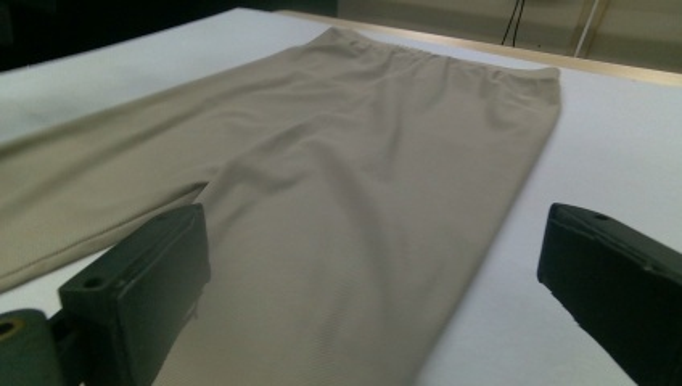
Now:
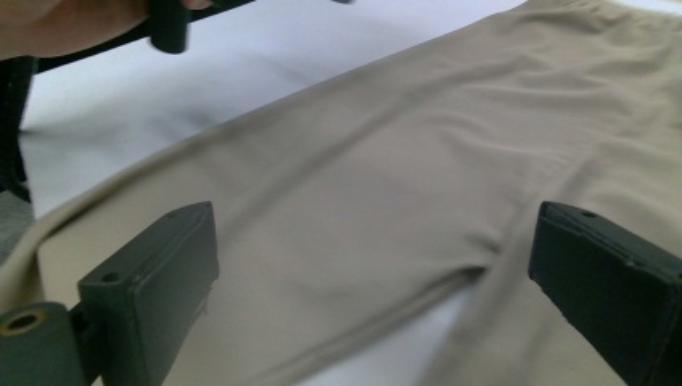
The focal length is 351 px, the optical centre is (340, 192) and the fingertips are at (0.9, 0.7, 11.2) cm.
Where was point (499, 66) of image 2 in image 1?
[280, 79]
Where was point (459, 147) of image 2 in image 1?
[232, 127]
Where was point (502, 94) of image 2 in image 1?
[276, 95]
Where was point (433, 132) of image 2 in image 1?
[218, 121]
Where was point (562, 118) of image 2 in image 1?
[307, 105]
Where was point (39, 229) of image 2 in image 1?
out of view
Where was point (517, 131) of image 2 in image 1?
[275, 115]
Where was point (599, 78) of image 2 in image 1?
[341, 82]
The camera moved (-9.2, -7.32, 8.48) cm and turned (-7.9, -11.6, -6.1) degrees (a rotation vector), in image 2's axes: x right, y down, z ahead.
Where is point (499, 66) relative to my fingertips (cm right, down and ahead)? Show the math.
Same point in image 1: (280, 79)
Lens distortion: small
With the camera's turn undone = (280, 79) rotated by (7.9, 11.6, 6.1) degrees = (366, 22)
Disparity in x = 366 − 499 = -133 px
Pixels from centre = 366 − 340 = 26 px
Depth = (focal length × move right − pixels from centre × move ahead) / disparity = (351 × (-9.2) − 26 × 8.48) / (-133) = (-3229.2 − 220.48) / (-133) = -3449.68 / (-133) = 25.9 cm
Right of the camera = (x − centre x) × depth / focal length = (499 − 340) × 25.9 / 351 = 11.7 cm
Down from the camera = (y − centre y) × depth / focal length = (66 − 192) × 25.9 / 351 = -9.3 cm
Offset = (right, down, depth) − fingertips = (11.7, -9.3, 25.9) − (0.9, 0.7, 11.2) = (10.8, -10.0, 14.7) cm
Between the fingers? no
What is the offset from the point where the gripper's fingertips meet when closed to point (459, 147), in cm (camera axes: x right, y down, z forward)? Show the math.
Same point in image 1: (232, 127)
Lens distortion: small
With the camera's turn undone = (232, 127) rotated by (7.9, 11.6, 6.1) degrees = (314, 71)
Disparity in x = 314 − 459 = -145 px
Pixels from centre = 314 − 340 = -26 px
Depth = (focal length × move right − pixels from centre × move ahead) / disparity = (351 × (-9.2) − (-26) × 8.48) / (-145) = (-3229.2 − (-220.48)) / (-145) = -3008.72 / (-145) = 20.7 cm
Right of the camera = (x − centre x) × depth / focal length = (459 − 340) × 20.7 / 351 = 7.0 cm
Down from the camera = (y − centre y) × depth / focal length = (147 − 192) × 20.7 / 351 = -2.7 cm
Offset = (right, down, depth) − fingertips = (7.0, -2.7, 20.7) − (0.9, 0.7, 11.2) = (6.1, -3.4, 9.5) cm
Between the fingers? no
